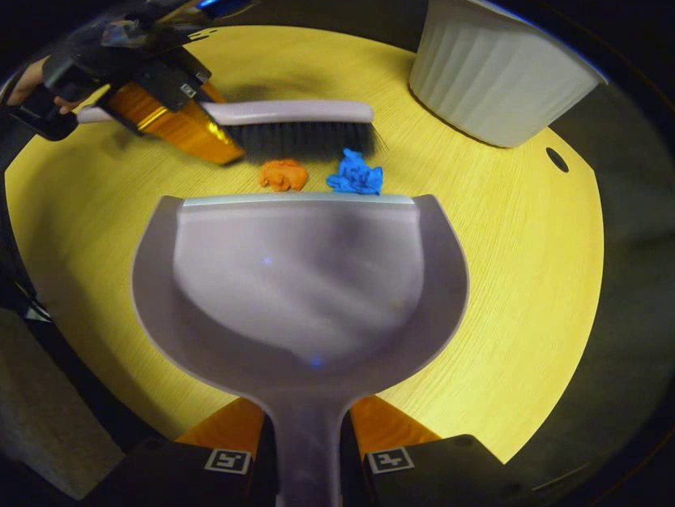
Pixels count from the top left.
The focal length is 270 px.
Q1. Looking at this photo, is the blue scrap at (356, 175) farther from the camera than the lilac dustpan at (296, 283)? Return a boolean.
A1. True

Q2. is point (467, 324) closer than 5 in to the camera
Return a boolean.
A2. False

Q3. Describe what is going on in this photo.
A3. Two grippers are being used over a light yellow wood-look table, one with a pale purple dustpan and the other with a matching brush. A crumpled orange piece and a crumpled blue piece lie between the brush and the front edge of the dustpan. A white ribbed bin stands at the upper right.

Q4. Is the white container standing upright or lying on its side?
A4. Standing upright

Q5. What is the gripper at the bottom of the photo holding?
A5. It is holding the handle of a pale purple dustpan.

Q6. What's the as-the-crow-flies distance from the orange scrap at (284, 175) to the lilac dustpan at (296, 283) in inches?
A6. 4.0 in

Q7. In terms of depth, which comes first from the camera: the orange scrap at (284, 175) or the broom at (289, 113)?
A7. The broom

